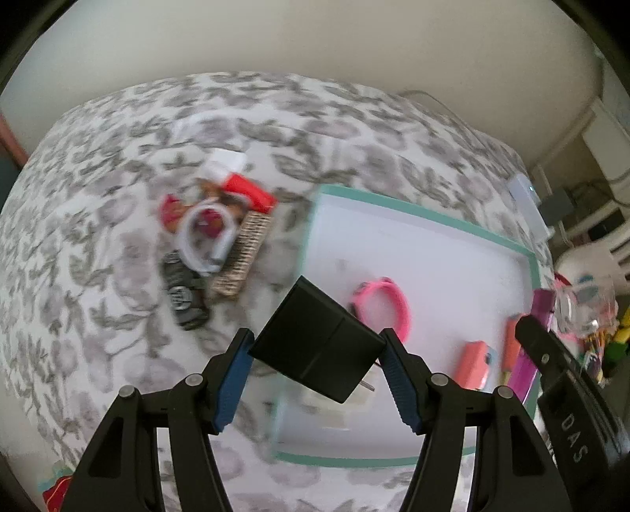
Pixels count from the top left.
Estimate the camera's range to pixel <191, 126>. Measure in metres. approx. 0.264 m
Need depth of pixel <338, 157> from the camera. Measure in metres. approx. 0.260 m
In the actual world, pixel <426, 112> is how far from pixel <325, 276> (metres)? approx. 0.353 m
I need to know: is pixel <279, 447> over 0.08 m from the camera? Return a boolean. true
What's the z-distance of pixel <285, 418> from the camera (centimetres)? approx. 17.3 cm
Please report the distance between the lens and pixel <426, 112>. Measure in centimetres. approx. 32.2 cm
